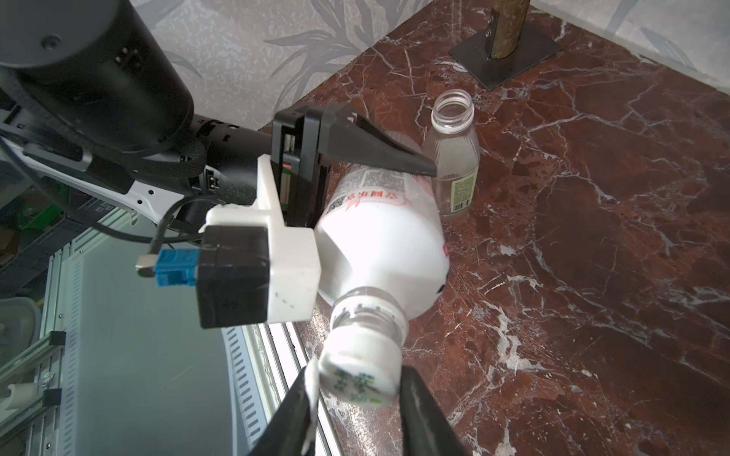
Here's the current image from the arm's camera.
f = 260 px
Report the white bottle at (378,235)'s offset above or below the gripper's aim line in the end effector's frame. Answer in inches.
Up 1.3 inches.
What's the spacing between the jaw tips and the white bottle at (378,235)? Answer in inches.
About 2.1 inches.
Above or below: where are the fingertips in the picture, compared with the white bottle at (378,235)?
Below.
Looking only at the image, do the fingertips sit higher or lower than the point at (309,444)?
Higher.
